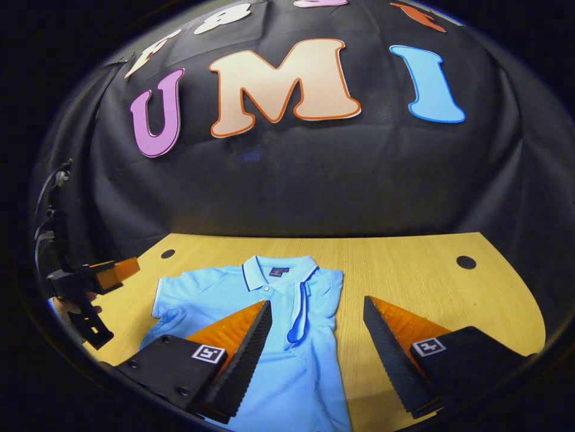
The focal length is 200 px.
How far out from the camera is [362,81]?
299mm

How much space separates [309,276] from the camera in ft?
1.199

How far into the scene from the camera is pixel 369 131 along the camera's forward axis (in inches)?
13.88

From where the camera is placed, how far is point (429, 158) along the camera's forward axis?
13.55 inches

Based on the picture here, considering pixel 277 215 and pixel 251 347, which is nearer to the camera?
pixel 251 347

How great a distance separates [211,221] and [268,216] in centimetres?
19.2

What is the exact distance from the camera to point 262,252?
493mm

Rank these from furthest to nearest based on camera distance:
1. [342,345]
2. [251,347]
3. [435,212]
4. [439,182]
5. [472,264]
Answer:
1. [435,212]
2. [439,182]
3. [472,264]
4. [342,345]
5. [251,347]

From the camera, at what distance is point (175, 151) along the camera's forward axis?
0.444 m

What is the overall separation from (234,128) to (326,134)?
0.218 m

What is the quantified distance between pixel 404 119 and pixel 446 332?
1.474 ft

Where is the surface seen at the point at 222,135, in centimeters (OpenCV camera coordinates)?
(-16.7, -22.2, 41.8)

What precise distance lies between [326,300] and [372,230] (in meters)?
0.271

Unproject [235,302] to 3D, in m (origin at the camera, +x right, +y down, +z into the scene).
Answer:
(-0.107, 0.185, 0.327)

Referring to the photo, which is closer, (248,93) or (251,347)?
(251,347)

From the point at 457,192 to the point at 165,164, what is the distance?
83.1 cm

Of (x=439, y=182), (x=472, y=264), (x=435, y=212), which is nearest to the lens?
(x=472, y=264)

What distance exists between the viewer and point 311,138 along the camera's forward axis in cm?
38.9

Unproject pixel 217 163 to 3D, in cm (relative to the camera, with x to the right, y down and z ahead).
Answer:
(-18.7, -15.5, 46.6)

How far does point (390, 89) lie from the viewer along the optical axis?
29.1 cm

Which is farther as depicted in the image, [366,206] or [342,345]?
[366,206]

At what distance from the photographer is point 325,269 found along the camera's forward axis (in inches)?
15.62

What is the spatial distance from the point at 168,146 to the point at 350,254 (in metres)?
0.591
